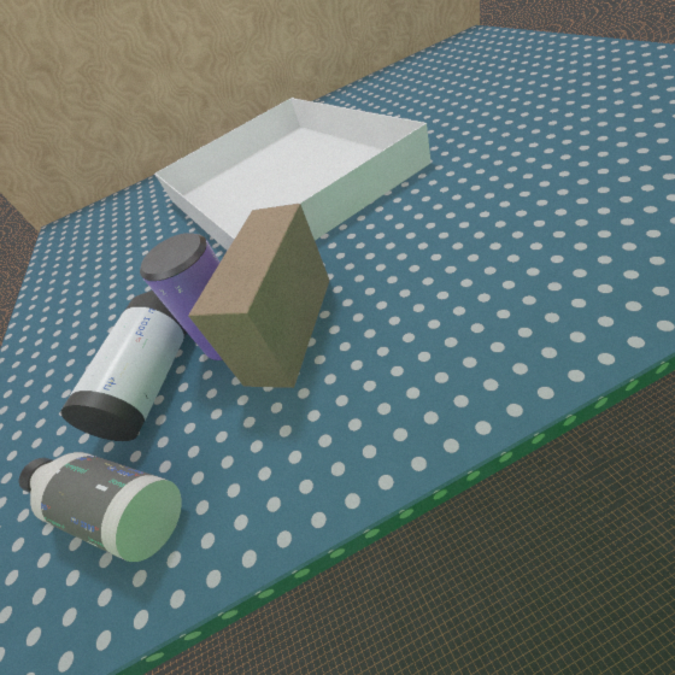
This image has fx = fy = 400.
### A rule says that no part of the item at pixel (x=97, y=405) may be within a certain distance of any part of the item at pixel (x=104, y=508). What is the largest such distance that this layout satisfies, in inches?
Around 1 inch.

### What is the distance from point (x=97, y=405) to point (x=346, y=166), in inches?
Around 20 inches.

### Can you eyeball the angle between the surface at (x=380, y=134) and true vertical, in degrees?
Around 0 deg.

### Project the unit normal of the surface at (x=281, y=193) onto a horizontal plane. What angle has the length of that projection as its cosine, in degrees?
Around 90 deg.

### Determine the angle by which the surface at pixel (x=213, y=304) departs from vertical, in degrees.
Around 90 deg.

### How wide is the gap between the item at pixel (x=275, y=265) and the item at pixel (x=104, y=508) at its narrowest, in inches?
Around 4 inches.

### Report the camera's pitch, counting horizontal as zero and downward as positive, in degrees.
Around 45 deg.

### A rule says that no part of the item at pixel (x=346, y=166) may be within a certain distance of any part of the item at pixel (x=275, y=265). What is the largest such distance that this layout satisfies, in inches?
Around 2 inches.

